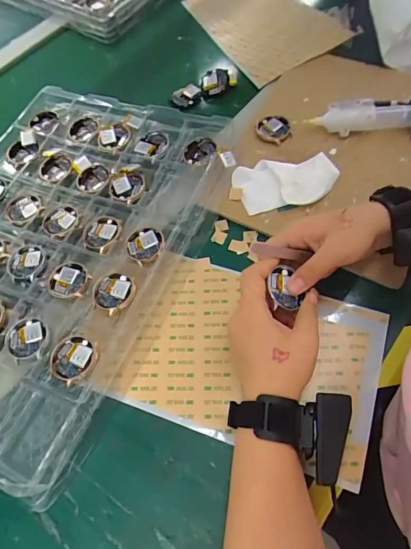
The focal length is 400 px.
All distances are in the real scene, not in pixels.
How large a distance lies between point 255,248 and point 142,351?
157 mm

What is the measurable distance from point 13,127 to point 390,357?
54.8cm

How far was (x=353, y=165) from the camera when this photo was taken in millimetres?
496

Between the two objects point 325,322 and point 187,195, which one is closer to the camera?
point 325,322

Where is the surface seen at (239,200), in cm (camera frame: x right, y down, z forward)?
(4.0, -8.9, 47.7)

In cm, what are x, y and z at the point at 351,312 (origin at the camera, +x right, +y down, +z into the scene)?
(15.0, 3.9, 41.3)

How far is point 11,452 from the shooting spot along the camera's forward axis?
364mm

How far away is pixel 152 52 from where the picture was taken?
0.726 meters

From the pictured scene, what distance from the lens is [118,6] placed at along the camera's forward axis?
683 mm

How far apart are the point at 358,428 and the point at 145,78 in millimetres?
686

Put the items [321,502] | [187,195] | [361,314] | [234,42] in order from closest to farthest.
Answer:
[321,502], [361,314], [187,195], [234,42]

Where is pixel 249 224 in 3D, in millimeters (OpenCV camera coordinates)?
(51, -58, 466)

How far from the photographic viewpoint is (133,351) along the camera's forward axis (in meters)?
0.408

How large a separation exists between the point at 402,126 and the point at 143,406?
458mm

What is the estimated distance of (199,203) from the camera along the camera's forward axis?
0.479 m

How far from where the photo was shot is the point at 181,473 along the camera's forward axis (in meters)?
0.353

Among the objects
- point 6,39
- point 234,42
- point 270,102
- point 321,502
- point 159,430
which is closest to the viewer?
point 321,502

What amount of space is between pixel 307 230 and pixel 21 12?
0.720m

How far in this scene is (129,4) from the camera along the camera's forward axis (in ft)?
2.272

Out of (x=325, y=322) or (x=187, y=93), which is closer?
(x=325, y=322)

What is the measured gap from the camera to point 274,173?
47.4 cm

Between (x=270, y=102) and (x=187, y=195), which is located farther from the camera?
(x=270, y=102)

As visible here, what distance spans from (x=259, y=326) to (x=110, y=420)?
170 mm
